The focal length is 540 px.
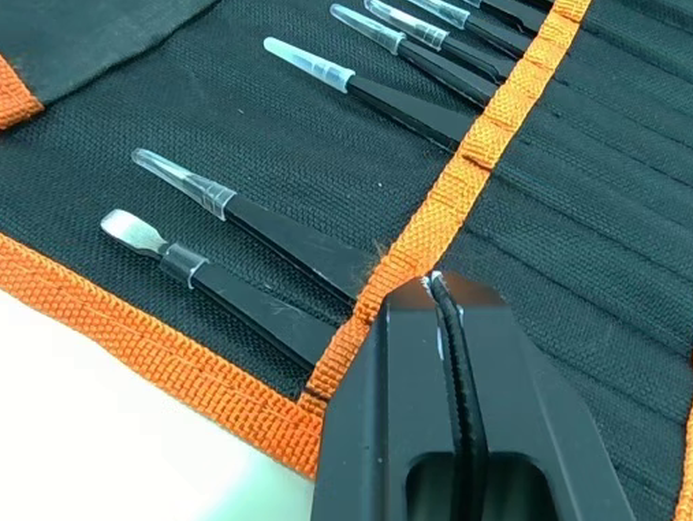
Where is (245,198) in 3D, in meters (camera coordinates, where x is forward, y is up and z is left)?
(0.115, 0.013, 0.021)

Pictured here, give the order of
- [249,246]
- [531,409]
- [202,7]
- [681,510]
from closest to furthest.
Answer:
[531,409] < [681,510] < [249,246] < [202,7]

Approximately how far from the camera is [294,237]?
0.111 m

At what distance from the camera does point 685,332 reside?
101mm

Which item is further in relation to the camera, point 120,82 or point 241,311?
point 120,82

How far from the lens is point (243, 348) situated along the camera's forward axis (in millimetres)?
101

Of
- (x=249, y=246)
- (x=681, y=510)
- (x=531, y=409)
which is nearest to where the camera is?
(x=531, y=409)

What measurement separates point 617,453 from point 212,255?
0.085 metres

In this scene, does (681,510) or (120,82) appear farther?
(120,82)

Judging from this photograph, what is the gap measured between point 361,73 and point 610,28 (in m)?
0.073

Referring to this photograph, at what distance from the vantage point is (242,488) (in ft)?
0.298

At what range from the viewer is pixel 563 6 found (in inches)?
5.72

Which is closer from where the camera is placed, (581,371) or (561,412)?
(561,412)

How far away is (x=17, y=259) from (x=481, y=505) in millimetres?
93

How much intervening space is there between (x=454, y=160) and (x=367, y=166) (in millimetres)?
20

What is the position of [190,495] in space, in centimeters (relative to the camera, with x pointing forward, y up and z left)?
(9.1, -3.9, 2.6)

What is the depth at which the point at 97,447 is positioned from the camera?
9.4cm

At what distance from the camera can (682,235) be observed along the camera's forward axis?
0.112m

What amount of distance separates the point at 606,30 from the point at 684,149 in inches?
1.64

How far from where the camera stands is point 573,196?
0.386 ft

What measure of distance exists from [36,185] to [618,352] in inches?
4.85

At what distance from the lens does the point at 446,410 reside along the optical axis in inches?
2.42

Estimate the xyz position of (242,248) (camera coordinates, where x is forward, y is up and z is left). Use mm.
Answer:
(113, 3, 21)
